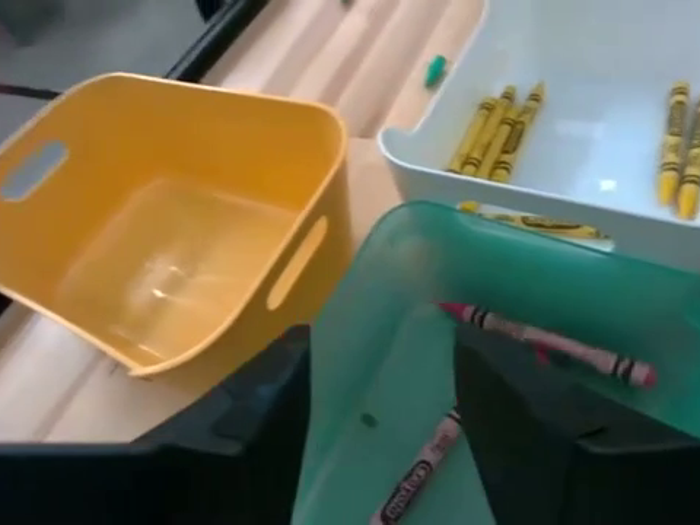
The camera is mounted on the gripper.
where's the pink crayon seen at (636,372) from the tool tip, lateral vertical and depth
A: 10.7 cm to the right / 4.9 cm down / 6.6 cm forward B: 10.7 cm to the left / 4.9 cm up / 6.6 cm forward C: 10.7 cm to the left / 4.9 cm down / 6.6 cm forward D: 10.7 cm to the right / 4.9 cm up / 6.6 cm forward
A
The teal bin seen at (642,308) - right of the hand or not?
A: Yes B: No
A
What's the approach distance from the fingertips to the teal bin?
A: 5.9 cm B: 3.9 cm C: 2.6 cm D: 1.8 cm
A
